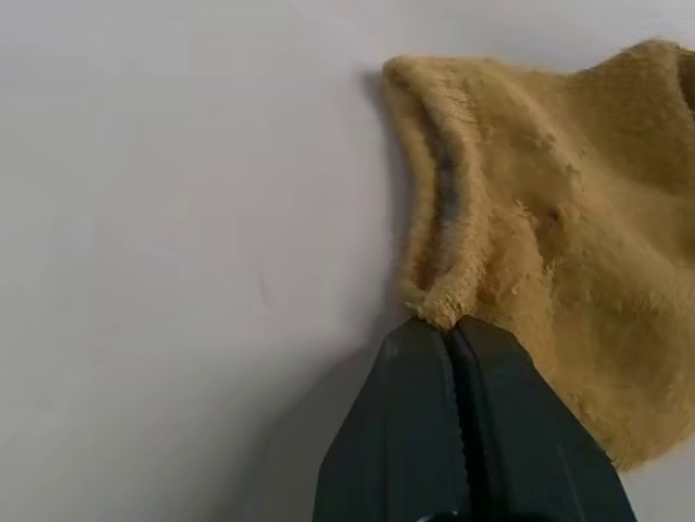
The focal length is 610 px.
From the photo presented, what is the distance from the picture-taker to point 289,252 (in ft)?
0.336

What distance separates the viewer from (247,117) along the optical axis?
0.373 ft

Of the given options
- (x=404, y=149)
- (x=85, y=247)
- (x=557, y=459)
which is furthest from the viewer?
(x=404, y=149)

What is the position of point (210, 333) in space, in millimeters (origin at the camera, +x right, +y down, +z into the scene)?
(-20, 11, 90)

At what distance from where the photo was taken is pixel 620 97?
0.151 metres

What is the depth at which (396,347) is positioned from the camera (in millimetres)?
82

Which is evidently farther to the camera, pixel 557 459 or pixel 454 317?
pixel 454 317

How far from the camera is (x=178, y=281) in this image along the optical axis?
9.3cm

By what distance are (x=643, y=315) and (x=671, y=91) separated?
0.072m

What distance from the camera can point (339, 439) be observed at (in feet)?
0.215

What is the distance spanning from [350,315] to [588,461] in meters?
0.048

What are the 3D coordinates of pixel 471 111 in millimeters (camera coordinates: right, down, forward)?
(26, -31, 125)

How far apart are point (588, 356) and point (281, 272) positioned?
0.191 feet

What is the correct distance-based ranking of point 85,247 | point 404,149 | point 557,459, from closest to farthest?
point 557,459, point 85,247, point 404,149

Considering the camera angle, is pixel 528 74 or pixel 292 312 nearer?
pixel 292 312

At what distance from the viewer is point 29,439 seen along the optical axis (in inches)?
2.97

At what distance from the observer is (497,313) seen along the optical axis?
0.339 feet

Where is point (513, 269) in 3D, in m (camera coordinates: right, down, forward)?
(0.030, 0.002, 0.108)

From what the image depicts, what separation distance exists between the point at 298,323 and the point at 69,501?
0.130 feet

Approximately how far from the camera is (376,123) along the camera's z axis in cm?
12.5

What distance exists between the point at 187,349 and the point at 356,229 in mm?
37

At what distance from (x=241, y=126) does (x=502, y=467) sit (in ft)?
0.254

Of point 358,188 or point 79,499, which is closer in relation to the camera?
point 79,499
